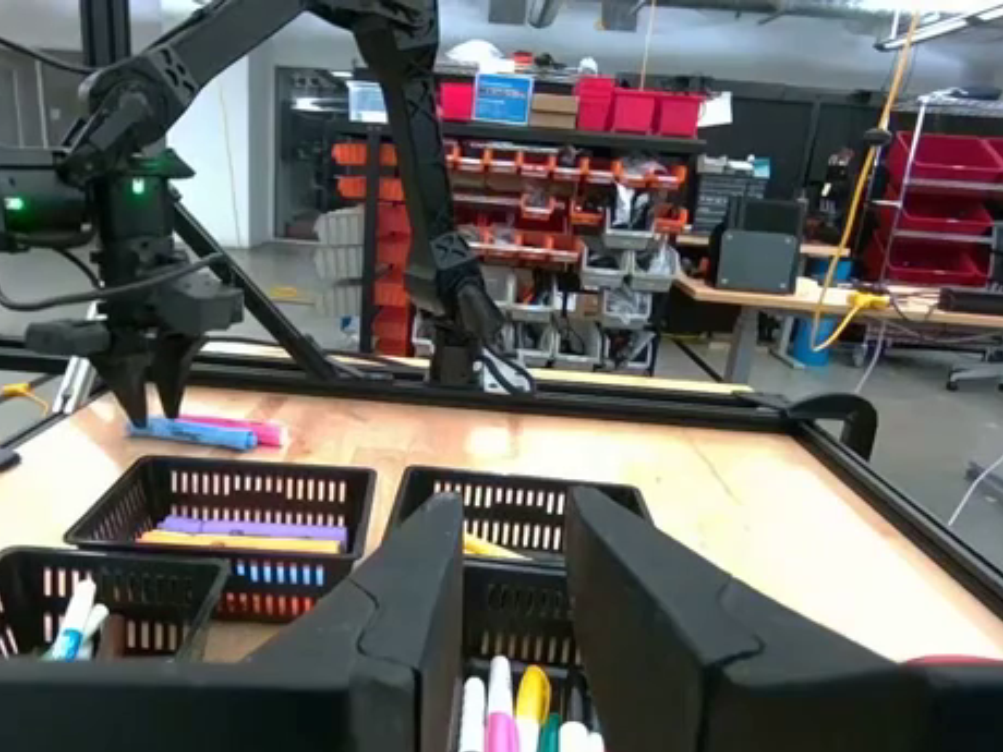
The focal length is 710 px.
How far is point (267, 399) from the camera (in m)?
0.743
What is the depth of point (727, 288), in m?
2.081
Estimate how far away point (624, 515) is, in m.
0.094
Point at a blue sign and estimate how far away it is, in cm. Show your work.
Position in the image: (502, 88)
Edge pixels: (474, 99), (530, 99)
Size in pixels = 530 - 474 = 56 px
Real size: about 16.0 cm
Distance = focal length * real size / size in pixels = 710 * 16.0 / 56 = 202.9 cm
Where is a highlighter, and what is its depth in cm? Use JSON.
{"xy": [502, 733], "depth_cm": 30.1}
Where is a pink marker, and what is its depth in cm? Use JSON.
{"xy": [269, 432], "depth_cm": 63.0}
